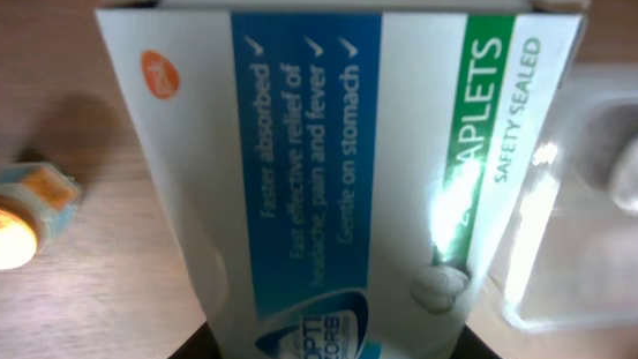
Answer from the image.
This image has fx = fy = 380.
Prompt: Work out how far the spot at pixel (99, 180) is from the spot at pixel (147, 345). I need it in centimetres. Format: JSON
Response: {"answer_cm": 15}

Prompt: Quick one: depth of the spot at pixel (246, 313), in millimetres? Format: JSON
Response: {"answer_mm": 62}

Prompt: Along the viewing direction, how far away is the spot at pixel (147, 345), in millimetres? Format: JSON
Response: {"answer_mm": 304}

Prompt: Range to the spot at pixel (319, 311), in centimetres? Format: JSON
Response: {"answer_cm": 6}

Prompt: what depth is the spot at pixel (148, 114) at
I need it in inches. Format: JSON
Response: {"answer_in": 2}

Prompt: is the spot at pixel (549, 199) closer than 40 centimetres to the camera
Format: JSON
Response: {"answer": true}

